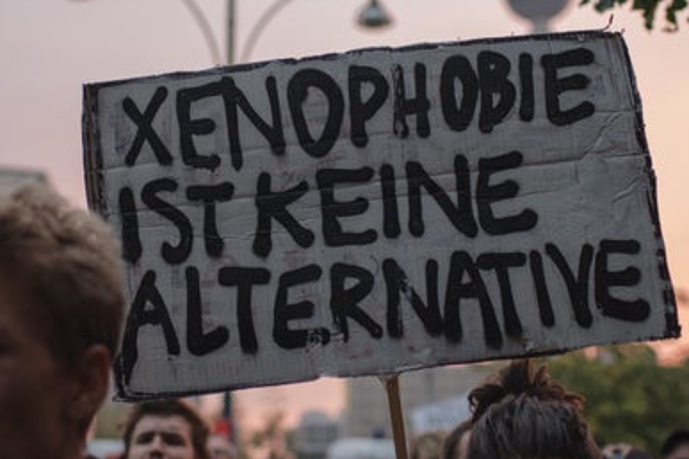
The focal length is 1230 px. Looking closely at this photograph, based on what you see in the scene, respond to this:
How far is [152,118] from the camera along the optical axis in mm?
3757

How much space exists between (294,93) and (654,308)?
48.8 inches

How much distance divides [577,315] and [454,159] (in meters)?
0.59

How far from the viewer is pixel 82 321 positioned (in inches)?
77.6

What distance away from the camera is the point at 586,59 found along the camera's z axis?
12.4 ft

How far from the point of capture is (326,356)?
11.6 ft

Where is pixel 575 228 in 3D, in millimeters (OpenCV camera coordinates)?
(682, -4, 3659)

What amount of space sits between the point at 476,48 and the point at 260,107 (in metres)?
0.69

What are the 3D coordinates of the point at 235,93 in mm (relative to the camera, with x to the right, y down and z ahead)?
(-335, -421, 3783)

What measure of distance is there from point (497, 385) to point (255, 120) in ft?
3.52

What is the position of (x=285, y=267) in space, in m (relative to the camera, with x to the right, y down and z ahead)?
(-0.17, 0.11, 3.62)

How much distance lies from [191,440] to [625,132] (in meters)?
1.98

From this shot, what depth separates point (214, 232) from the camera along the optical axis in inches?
145

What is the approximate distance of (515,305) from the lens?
3572mm

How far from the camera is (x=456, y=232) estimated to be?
365cm

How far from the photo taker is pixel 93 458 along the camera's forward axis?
212 centimetres

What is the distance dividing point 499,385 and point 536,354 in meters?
0.15

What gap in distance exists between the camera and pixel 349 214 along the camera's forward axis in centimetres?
366
